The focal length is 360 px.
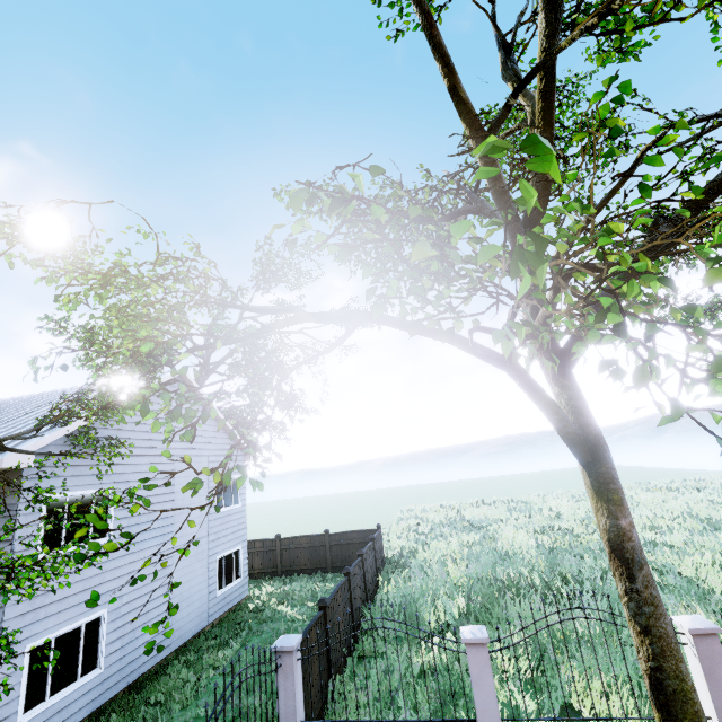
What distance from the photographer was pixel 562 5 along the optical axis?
17.0 feet

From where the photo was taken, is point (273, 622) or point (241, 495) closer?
point (273, 622)

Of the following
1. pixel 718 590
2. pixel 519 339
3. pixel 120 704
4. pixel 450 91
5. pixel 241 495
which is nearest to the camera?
pixel 519 339

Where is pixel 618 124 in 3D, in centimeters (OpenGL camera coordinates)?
(172, 158, -241)

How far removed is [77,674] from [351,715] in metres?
6.55

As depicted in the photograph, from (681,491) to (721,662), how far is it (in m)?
31.7

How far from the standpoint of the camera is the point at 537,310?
6297mm

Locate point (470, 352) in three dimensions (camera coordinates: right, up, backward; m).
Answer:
(1.87, 0.14, -6.13)

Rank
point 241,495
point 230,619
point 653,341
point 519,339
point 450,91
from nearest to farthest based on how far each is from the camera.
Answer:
point 519,339 < point 653,341 < point 450,91 < point 230,619 < point 241,495

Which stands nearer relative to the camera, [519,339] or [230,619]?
[519,339]

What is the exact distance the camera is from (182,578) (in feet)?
40.2

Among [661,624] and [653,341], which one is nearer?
[653,341]

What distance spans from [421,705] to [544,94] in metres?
11.6

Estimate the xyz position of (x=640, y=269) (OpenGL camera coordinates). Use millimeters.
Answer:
(1618, 533, -2092)

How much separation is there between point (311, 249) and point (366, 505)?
50.9 m

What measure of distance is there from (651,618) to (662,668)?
1.84 feet

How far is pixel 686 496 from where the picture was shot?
84.3ft

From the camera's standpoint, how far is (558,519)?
80.3ft

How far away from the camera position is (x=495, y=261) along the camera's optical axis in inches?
96.7

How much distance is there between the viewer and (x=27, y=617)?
303 inches

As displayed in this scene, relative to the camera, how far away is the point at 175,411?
3785 mm

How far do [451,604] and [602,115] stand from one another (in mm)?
13801

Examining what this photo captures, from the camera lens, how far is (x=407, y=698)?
769 centimetres
